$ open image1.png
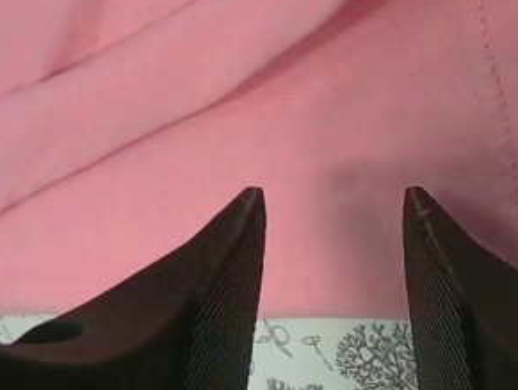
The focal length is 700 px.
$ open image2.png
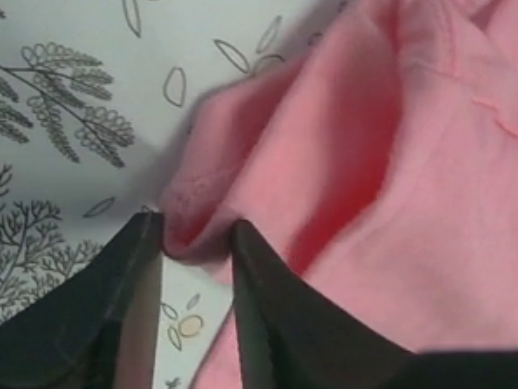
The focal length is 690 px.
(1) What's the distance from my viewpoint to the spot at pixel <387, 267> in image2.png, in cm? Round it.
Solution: about 18 centimetres
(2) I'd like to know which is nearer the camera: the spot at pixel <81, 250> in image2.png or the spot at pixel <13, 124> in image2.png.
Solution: the spot at pixel <13, 124> in image2.png
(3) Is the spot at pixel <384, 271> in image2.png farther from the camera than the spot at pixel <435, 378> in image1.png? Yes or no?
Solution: yes
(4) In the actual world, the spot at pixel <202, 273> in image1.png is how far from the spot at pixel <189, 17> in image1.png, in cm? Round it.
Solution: about 10 centimetres
